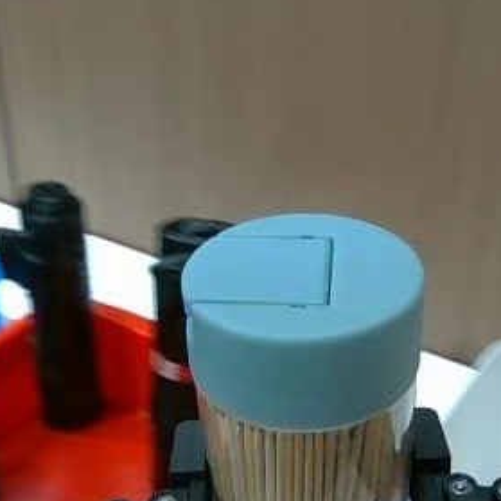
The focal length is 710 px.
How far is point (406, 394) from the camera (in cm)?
13.1
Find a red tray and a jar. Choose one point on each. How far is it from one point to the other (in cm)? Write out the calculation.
Red tray: pixel (56, 474), depth ≈ 41.8 cm
Jar: pixel (304, 300), depth ≈ 12.2 cm
Offset across the image ≈ 19.8 cm
Depth offset = 41.8 − 12.2 = 29.6 cm
Distance = √(offset across the image² + depth offset²) = √(19.8² + 29.6²) = 35.6 cm
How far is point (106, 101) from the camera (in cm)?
60.5
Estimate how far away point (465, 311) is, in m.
0.520
